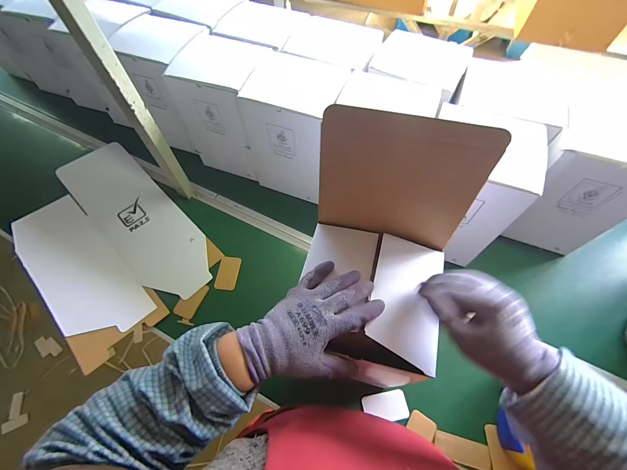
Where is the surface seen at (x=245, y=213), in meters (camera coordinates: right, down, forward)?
(-0.185, -0.058, 0.809)

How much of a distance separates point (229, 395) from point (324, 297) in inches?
5.76

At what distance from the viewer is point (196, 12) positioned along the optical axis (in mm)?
794

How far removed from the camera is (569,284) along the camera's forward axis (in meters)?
0.687

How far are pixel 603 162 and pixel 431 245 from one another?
382 millimetres

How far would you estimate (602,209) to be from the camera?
59.5 centimetres

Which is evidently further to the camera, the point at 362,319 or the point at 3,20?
the point at 3,20

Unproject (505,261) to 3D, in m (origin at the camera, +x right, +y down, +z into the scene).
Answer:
(0.469, 0.064, 0.721)

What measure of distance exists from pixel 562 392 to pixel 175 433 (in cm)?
35.8

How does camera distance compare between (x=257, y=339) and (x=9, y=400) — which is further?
(x=9, y=400)

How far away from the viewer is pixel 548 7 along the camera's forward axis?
153.7 cm

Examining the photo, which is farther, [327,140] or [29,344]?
[29,344]

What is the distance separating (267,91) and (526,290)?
73.7 cm

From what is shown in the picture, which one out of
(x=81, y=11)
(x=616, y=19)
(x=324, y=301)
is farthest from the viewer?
(x=616, y=19)

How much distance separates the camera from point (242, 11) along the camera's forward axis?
2.522ft

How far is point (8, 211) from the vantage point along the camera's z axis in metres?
0.823

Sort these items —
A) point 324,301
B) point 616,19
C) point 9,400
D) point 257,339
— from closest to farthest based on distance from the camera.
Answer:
point 257,339 < point 324,301 < point 9,400 < point 616,19

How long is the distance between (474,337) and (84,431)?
0.378m

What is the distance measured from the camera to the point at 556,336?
658mm

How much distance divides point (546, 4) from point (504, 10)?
0.596 m

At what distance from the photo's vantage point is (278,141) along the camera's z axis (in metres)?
0.668

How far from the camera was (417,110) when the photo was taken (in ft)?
1.911

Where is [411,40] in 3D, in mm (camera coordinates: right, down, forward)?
(234, -464, 705)
